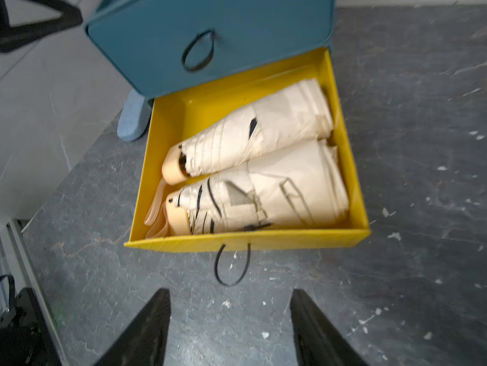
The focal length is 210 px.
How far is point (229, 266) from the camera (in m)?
0.274
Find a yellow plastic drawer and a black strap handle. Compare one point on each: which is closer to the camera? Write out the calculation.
Yellow plastic drawer: pixel (186, 111), depth: about 29.1 cm
Black strap handle: pixel (207, 60), depth: about 16.7 cm
Comparison: 16.7 < 29.1
Answer: black strap handle
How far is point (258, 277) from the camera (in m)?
0.255
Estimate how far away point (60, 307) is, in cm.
34.0
